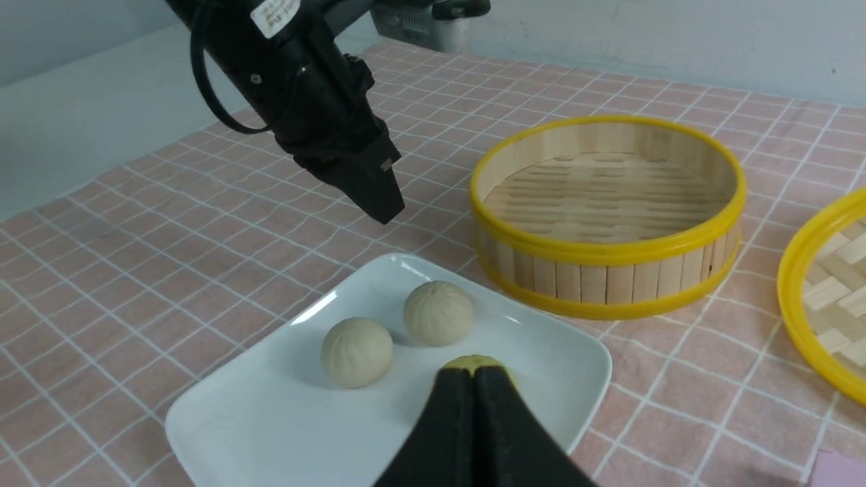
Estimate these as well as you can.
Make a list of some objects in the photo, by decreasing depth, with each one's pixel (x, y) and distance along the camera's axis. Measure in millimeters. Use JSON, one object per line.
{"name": "round bamboo basket", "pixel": [610, 217], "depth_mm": 531}
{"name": "yellow woven basket lid", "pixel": [821, 279], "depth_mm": 461}
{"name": "beige ball", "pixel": [439, 313], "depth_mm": 449}
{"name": "white tray", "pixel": [270, 415], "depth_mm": 439}
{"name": "beige ball", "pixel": [356, 352], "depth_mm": 428}

